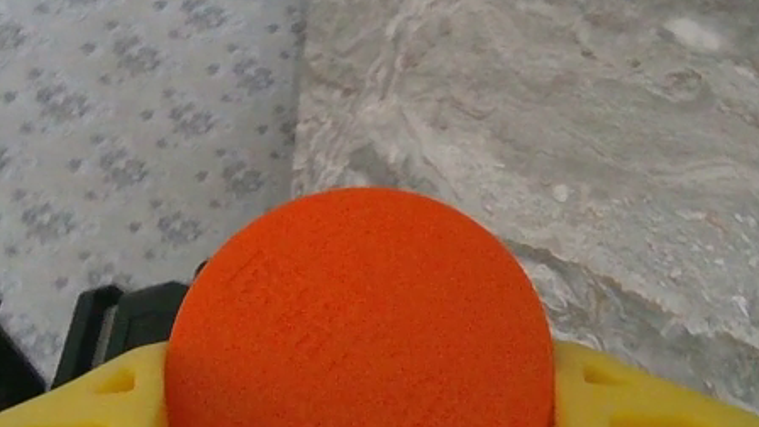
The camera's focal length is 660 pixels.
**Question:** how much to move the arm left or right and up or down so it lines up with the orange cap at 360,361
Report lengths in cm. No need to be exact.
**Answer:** 0 right; 1 up

